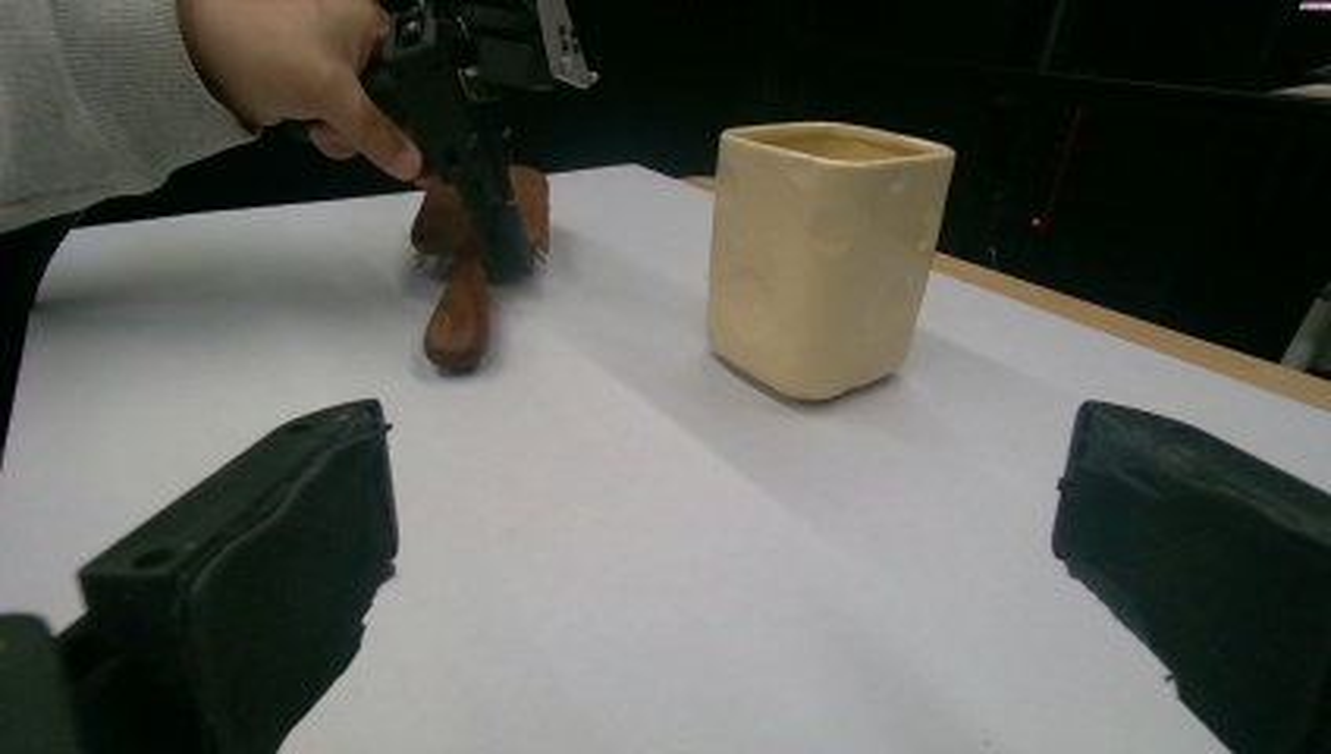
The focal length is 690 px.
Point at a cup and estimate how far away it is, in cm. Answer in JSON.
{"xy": [824, 262], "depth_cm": 27.4}
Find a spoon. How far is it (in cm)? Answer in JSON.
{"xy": [466, 315], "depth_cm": 33.4}
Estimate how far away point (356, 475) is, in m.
0.078
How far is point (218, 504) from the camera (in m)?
0.063
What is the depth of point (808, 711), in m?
0.178
